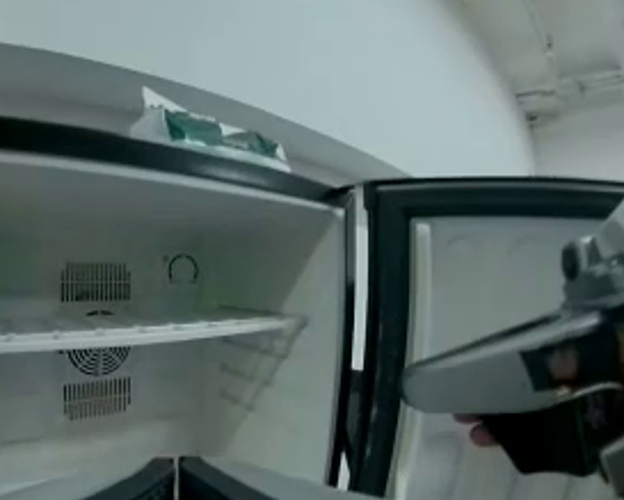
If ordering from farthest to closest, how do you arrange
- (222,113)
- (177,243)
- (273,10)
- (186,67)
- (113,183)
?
(273,10) > (222,113) > (186,67) > (177,243) > (113,183)

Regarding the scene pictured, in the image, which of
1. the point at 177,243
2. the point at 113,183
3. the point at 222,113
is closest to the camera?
the point at 113,183

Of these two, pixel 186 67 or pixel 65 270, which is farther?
pixel 186 67

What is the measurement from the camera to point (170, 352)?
1.388 ft

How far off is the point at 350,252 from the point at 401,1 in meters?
1.53

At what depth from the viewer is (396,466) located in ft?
1.00

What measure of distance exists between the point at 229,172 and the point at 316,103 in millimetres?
622

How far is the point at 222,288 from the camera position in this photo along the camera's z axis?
467mm

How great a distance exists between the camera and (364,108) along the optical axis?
0.99 metres

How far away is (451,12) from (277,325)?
2.54 meters

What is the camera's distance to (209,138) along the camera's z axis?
0.32m

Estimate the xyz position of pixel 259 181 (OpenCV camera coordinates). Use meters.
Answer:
(-0.041, -0.057, 0.285)

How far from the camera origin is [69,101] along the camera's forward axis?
49.0 cm

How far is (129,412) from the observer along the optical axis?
1.216 feet

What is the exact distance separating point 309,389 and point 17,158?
34.5cm

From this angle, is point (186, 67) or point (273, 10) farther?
point (273, 10)

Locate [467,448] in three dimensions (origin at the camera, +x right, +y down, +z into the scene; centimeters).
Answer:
(16.1, 18.3, 31.3)

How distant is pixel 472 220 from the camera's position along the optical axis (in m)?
0.33

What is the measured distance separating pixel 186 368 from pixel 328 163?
73.5 cm

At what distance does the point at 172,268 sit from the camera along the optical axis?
0.43 m

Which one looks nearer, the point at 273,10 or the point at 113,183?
the point at 113,183

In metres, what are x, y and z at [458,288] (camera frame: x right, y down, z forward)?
(0.136, 0.033, 0.330)

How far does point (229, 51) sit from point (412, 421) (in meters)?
0.67
